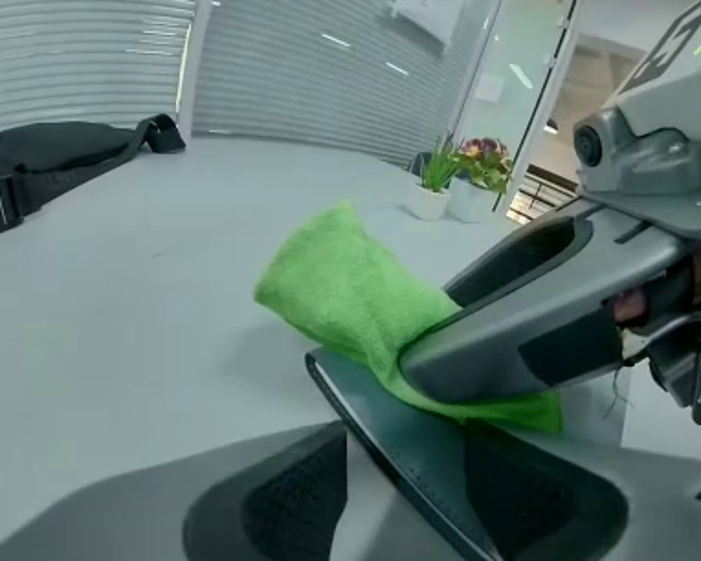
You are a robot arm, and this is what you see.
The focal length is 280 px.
- Say which is more distant from the camera: the thin dark slab at (x=419, y=468) or the spot at (x=571, y=506). Tell me briefly.
- That's the thin dark slab at (x=419, y=468).
- Please verify whether the lens is less than 920 mm from the spot at (x=527, y=83). Reply YES or NO.
- NO
- How far is the spot at (x=199, y=398) to the thin dark slab at (x=419, y=468)? Tell me briefly.
- The distance is about 96 mm.
- distance from camera to the spot at (x=523, y=81)? Tell me briefly.
- Roughly 1342 mm from the viewpoint.
